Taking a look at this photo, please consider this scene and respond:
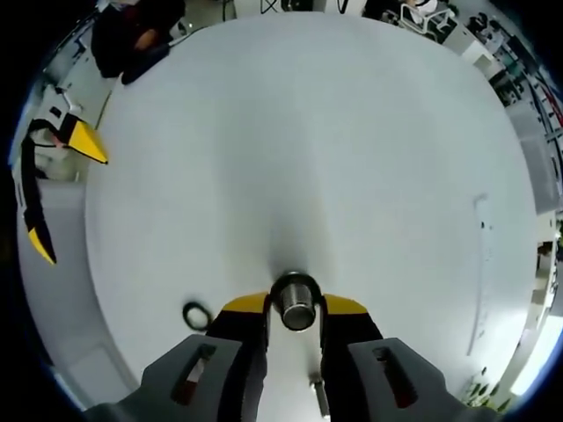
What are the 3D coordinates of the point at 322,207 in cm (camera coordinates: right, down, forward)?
(2.9, -0.6, 16.1)

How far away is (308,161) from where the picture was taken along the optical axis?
6.50 inches

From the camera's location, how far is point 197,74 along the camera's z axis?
179 mm

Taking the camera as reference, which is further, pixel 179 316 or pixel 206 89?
pixel 206 89

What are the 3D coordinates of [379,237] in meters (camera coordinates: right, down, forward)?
(0.085, 0.021, 0.158)

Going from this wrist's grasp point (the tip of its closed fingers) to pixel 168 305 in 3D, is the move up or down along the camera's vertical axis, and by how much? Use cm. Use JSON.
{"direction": "down", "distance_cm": 3.2}

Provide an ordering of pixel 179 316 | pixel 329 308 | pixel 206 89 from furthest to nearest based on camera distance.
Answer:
pixel 206 89 > pixel 179 316 > pixel 329 308

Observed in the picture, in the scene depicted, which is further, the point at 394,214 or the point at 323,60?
the point at 323,60

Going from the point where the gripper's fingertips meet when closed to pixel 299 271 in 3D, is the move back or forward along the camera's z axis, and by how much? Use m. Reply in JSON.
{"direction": "forward", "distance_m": 0.029}

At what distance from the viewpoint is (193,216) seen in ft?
0.519

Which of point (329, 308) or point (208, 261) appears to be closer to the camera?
point (329, 308)

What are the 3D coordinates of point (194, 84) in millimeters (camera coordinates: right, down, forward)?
(-122, -170, 176)

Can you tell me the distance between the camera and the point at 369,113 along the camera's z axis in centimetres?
17.3

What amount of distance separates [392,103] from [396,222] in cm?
15.2

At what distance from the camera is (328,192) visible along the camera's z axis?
162mm

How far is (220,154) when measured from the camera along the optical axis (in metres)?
0.165

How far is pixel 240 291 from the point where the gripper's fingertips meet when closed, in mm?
54

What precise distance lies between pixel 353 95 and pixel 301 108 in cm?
6.9

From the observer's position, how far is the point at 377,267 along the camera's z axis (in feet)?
0.510

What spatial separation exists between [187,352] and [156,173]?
185mm

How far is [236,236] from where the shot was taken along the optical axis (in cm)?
15.7

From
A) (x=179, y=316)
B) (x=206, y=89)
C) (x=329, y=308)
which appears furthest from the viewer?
(x=206, y=89)

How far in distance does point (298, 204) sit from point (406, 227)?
112 millimetres

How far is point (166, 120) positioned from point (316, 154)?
0.185 meters

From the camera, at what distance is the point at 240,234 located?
157 mm

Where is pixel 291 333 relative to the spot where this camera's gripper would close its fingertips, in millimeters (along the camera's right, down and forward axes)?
(-1, 48, 22)

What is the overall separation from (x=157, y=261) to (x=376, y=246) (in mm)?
217
